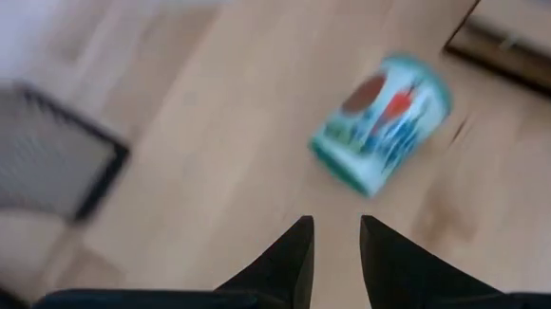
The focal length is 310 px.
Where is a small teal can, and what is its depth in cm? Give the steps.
Pixel: (395, 109)
Endpoints: (352, 94), (413, 150)
Span in the image = √((413 − 352)² + (150 − 94)²) = 83 px
Real span ≈ 5.6 cm
Distance = focal length × real span / span in the image = 310 × 5.6 / 83 = 20.9 cm
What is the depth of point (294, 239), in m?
0.084
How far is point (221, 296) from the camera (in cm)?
3.5
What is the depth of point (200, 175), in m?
0.259
